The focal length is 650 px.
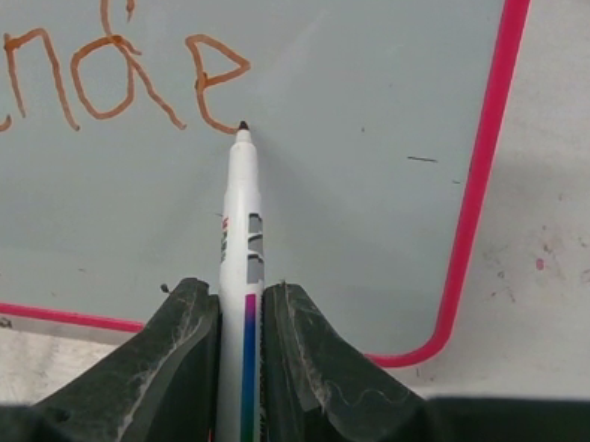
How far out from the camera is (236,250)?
14.3 centimetres

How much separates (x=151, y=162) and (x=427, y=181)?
92mm

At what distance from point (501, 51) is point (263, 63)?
66 mm

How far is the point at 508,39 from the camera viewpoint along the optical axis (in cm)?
17.5

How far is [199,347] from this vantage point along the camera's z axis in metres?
0.098

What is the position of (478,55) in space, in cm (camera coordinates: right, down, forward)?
(5.0, -4.5, 18.0)

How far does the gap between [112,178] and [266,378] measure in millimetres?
138

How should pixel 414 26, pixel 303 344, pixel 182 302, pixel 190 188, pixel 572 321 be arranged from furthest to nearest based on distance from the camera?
pixel 572 321 → pixel 190 188 → pixel 414 26 → pixel 182 302 → pixel 303 344

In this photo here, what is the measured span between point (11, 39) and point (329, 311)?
0.483 ft

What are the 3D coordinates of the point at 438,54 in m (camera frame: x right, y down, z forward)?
(0.039, -0.046, 0.182)

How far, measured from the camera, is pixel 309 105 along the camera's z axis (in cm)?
19.8

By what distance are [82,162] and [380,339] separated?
13.1 centimetres

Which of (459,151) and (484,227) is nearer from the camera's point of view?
(459,151)

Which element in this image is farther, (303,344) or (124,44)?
(124,44)

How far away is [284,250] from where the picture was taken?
235 mm

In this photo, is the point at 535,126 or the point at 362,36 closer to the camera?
the point at 362,36

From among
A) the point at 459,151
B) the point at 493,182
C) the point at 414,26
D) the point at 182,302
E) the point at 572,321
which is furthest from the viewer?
the point at 493,182

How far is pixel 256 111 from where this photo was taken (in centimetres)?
20.2

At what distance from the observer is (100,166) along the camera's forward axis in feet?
0.734

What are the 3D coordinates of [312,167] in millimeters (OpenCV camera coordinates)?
(5, -17, 211)

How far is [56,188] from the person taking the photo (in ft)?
0.766

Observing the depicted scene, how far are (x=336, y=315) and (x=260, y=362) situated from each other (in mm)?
140

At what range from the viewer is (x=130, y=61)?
19.7 cm
